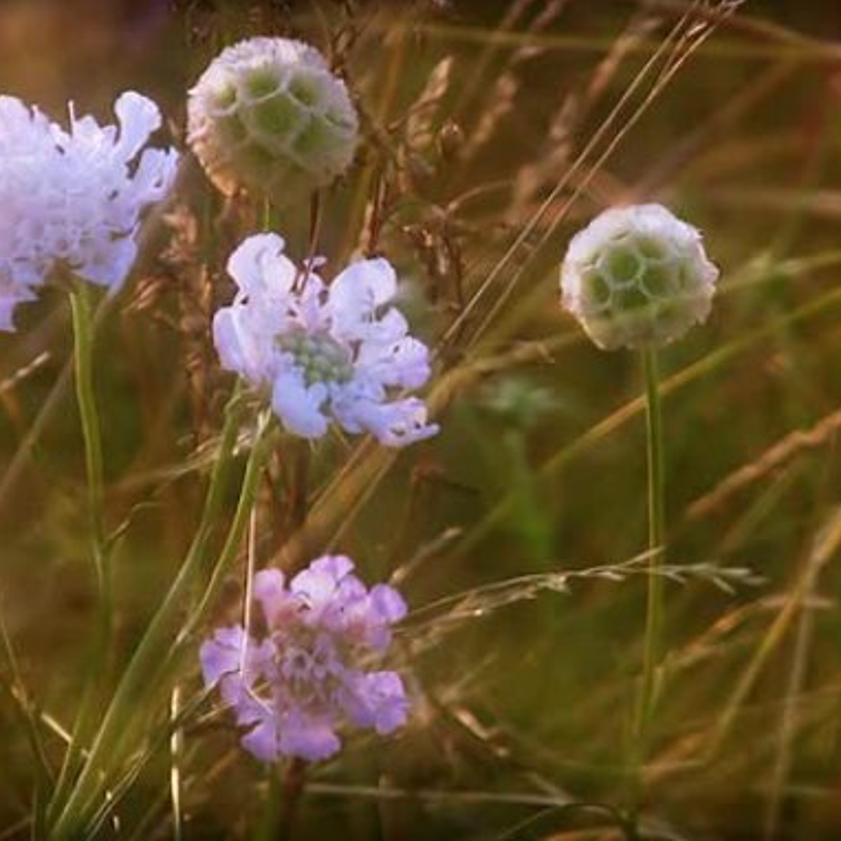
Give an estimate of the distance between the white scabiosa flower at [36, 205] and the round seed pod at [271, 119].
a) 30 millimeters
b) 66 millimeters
a) 30 millimeters

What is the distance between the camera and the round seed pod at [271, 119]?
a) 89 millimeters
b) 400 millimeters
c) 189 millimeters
b) 400 millimeters

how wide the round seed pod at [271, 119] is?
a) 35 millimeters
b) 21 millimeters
b) 21 millimeters

